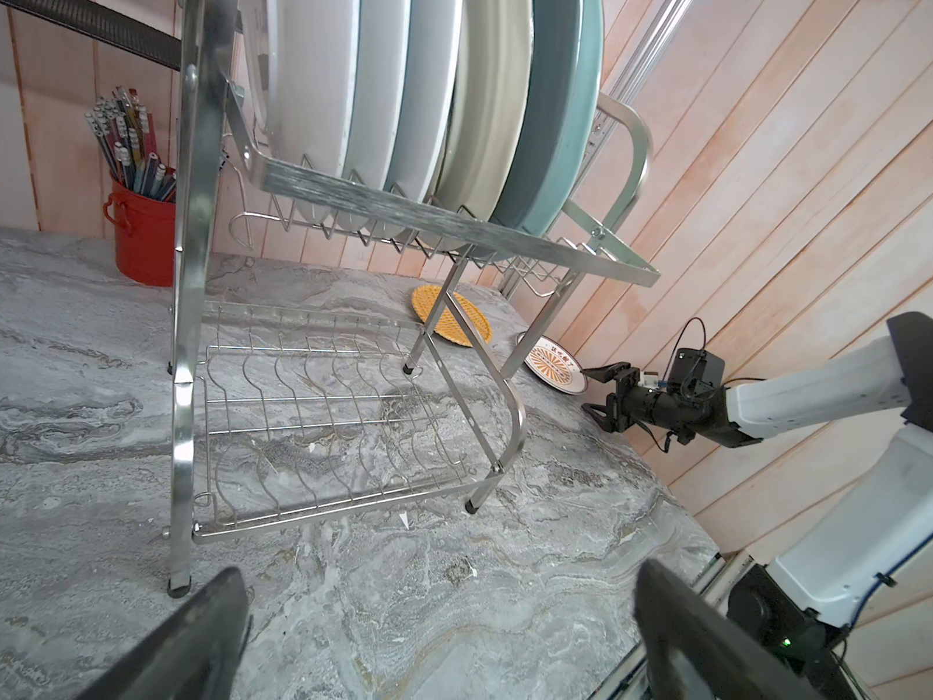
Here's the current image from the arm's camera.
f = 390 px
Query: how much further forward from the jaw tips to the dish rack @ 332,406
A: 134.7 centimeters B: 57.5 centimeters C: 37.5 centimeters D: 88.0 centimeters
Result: C: 37.5 centimeters
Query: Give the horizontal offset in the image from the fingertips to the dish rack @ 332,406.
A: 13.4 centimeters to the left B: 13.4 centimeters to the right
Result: A: 13.4 centimeters to the left
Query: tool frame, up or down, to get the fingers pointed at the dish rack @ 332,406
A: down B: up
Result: A: down
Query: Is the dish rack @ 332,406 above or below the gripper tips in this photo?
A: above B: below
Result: A: above
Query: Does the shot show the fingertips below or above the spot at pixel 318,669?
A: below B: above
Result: B: above
